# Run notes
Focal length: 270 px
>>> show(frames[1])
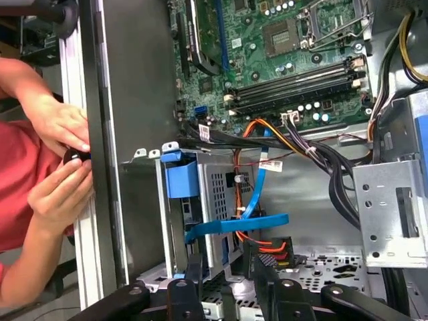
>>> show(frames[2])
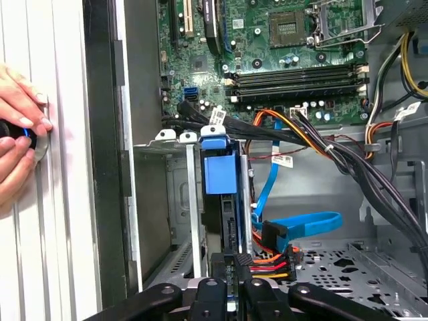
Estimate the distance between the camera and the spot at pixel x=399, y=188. approx. 30.7 centimeters
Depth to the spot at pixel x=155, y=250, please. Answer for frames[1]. approx. 30.3 centimeters
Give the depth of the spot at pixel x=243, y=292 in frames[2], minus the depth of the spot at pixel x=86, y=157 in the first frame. -34.5 centimeters
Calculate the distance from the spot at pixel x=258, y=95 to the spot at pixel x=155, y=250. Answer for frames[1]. approx. 22.5 centimeters
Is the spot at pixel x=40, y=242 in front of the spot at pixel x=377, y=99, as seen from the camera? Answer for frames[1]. no
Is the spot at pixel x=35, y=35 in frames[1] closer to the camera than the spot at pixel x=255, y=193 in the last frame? no
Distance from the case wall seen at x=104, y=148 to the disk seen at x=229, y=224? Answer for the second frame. approx. 10.1 centimeters
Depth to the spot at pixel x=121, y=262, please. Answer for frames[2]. approx. 17.7 centimeters
